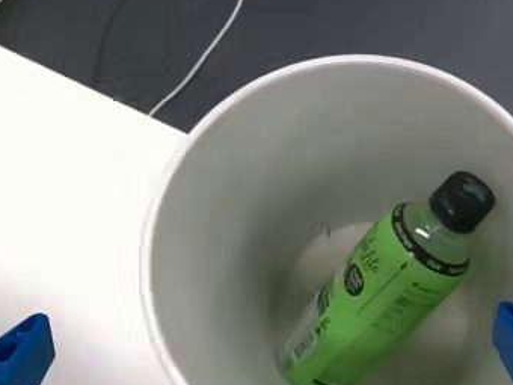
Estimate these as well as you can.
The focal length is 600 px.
> distance camera the large gray paper cup located at column 207, row 180
No need to be exact. Say it as you would aloud.
Thirty-five centimetres.
> Tell me how wide the plastic bottle located at column 380, row 292 is. No need to be exact. Say it as you would aloud.
Six centimetres.
> What is the distance between the camera and the plastic bottle located at column 380, row 292? No need to be exact. Say it as you would aloud.
Thirty-six centimetres.
